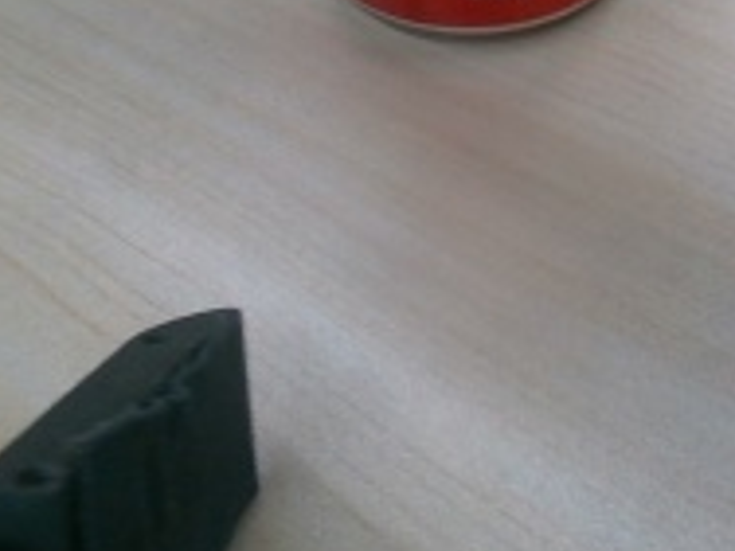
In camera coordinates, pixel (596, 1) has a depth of 145 mm.
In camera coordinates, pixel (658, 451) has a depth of 102 mm.
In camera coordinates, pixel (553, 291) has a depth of 116 mm.
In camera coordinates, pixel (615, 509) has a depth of 99 mm.
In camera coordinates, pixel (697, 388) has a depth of 105 mm.
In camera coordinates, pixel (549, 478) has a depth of 102 mm.
